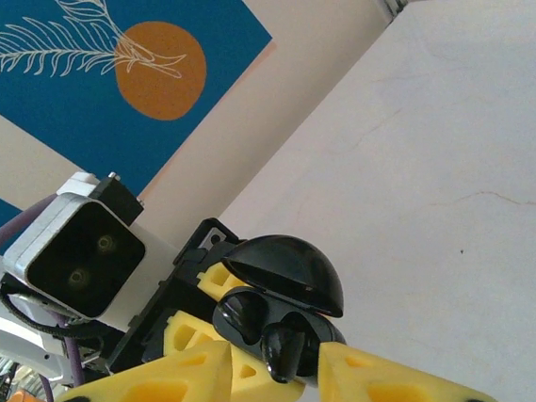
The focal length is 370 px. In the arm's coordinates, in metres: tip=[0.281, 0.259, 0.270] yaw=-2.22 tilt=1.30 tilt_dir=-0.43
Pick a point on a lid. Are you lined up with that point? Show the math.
Lid: pixel (284, 265)
Where the gripper would land, going straight down: (298, 370)
Error right in the image ≈ 0.003 m
Error up in the image ≈ 0.030 m
Image right, in the arm's axes = (cos(yaw), sin(yaw)) = (cos(-2.22), sin(-2.22)) = (-0.605, -0.797)
Image up, in the arm's axes = (-sin(yaw), cos(yaw)) = (0.797, -0.605)
Move = error right × image right + error up × image up = 0.003 × (-0.605, -0.797) + 0.030 × (0.797, -0.605) = (0.022, -0.021) m
New position = tip + move = (0.281, 0.259) + (0.022, -0.021) = (0.303, 0.238) m
Distance to move = √(0.022² + (-0.021)²) = 0.030 m
Lined up (within 0.02 m)? 0.030 ≥ 0.02, so no
